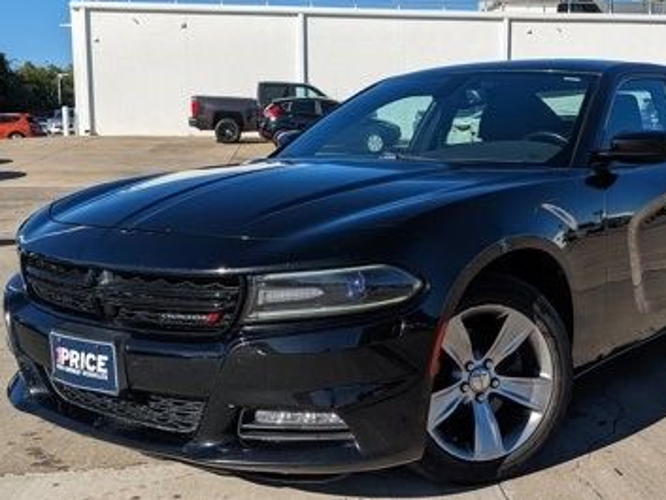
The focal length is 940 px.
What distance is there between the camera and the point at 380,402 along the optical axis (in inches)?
115

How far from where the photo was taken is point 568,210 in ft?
11.8

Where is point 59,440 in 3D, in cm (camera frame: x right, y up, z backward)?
(-116, -81, -412)

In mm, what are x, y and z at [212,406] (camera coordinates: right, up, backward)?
(-369, -483, -2939)

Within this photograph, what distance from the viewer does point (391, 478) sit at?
11.5 ft

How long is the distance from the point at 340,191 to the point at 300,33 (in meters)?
33.2

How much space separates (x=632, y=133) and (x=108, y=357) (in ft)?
7.42

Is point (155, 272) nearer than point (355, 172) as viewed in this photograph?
Yes

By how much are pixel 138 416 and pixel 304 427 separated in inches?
22.7

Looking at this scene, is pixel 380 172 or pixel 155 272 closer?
pixel 155 272

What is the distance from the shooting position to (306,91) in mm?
30351

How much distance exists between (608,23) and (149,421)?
3669cm

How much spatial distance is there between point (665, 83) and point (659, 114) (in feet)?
0.78

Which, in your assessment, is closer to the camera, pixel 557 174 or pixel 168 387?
pixel 168 387

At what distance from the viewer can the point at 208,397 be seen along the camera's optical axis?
2.94 metres

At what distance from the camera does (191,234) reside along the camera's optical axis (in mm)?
3103

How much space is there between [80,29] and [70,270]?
34.1 m

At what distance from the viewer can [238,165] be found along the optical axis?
4.36m

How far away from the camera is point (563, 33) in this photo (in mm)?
36365

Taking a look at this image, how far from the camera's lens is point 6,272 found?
8.38 metres

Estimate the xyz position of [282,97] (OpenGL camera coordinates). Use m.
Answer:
(-1.58, 4.84, -29.95)
